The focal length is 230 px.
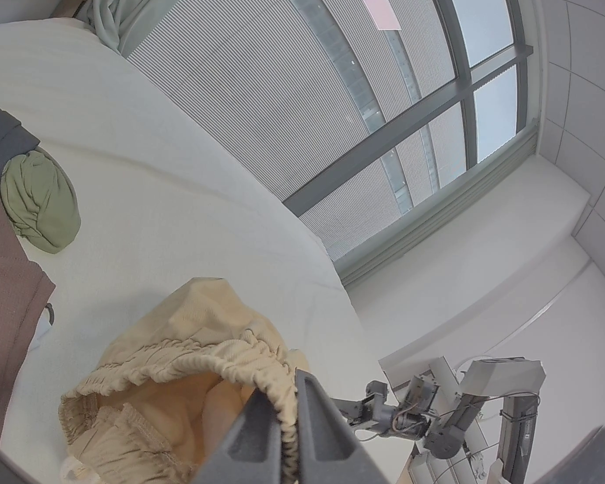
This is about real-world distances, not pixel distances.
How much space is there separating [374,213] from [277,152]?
960mm

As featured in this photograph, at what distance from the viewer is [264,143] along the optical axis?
1262 mm

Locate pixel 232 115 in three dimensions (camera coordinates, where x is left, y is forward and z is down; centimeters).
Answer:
(35.6, 107.9, -67.2)

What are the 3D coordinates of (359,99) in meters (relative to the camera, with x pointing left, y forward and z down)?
(-0.357, 1.253, -0.865)

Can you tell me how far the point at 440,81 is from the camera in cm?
129.5

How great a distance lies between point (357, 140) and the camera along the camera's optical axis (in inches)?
57.37

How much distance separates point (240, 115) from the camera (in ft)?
3.600

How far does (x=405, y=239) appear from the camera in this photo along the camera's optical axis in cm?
197.3

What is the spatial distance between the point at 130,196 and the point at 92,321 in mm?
238

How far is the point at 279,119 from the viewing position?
3.904 feet

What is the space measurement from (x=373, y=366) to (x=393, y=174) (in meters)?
1.328

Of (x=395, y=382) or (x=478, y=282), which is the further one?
(x=395, y=382)

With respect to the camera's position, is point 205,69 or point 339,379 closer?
point 339,379

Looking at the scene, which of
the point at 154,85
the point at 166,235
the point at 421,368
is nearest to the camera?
the point at 166,235

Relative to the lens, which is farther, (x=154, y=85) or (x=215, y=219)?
(x=154, y=85)

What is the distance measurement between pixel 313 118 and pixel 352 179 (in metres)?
0.488

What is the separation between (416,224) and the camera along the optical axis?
73.73 inches

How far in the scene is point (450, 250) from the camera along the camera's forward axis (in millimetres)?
1938

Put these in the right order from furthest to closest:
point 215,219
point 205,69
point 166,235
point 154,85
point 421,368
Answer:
point 421,368
point 205,69
point 154,85
point 215,219
point 166,235

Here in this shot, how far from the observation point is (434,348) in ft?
7.134

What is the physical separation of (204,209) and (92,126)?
1.028ft

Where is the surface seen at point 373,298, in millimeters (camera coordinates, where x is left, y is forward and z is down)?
(-686, 2113, 534)

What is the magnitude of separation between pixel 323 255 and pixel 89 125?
1348 millimetres
